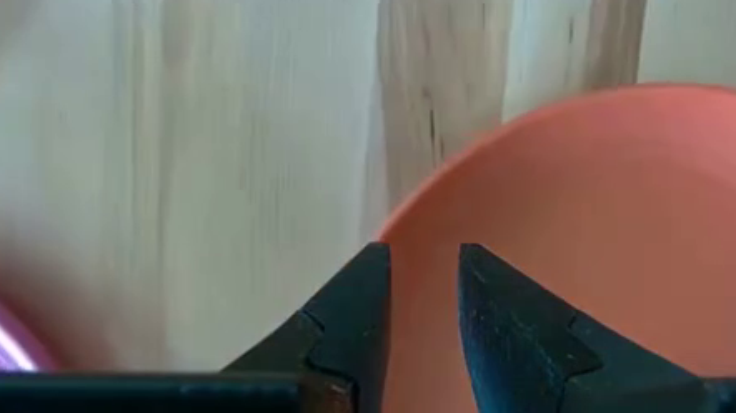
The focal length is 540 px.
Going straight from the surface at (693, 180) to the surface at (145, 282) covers 0.186 m.
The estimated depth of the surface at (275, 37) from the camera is 0.176 m.
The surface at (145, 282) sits 0.188 m from the camera.
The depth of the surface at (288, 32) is 0.175 m.
